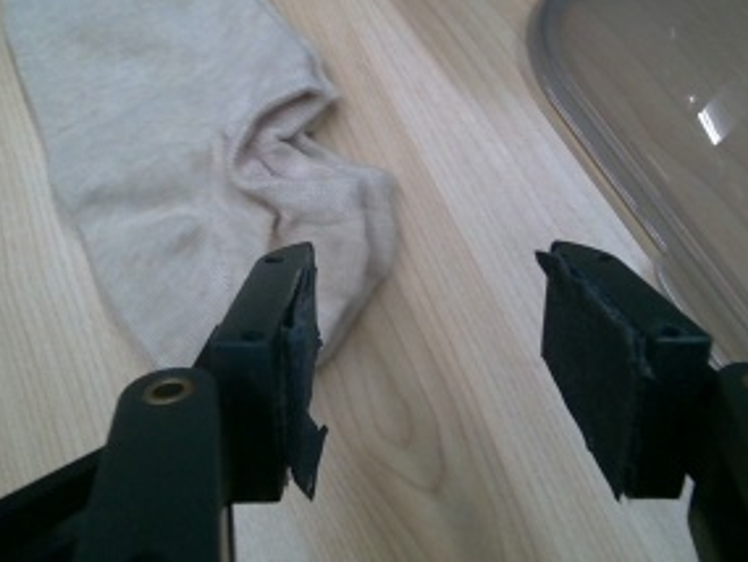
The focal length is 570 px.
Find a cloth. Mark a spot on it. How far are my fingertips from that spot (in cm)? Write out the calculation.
Where the fingertips would meet: at (427, 280), depth ≈ 11.2 cm
Cloth: at (179, 90), depth ≈ 18.8 cm
Ahead = object depth - fingertip depth = 18.8 - 11.2 = 7.6 cm
Right of the fingertips ≈ -7.6 cm
Down from the fingertips ≈ -5.8 cm
Straight-line distance = sqrt(ahead^2 + right^2 + down^2) = sqrt(7.6^2 + (-7.6)^2 + (-5.8)^2) = 12.2 cm
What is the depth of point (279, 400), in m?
0.073
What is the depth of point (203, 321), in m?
0.162
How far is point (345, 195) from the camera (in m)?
0.173
